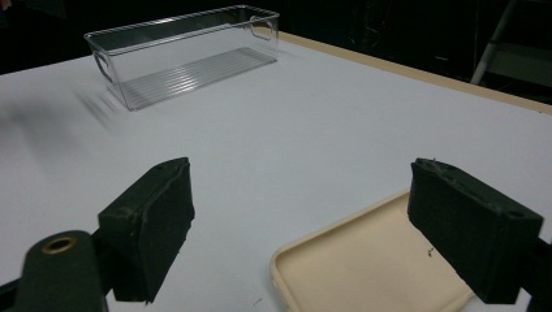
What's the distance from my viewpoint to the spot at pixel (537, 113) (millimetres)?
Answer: 333mm
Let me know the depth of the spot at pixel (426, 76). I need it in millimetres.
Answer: 473mm
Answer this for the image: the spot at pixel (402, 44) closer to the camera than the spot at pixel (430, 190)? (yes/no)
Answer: no
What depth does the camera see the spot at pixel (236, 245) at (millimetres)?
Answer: 201mm
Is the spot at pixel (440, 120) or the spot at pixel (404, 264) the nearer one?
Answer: the spot at pixel (404, 264)
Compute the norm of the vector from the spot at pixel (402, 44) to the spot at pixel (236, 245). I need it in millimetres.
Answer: 1846mm
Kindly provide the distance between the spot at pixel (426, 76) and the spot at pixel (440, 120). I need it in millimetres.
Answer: 184mm
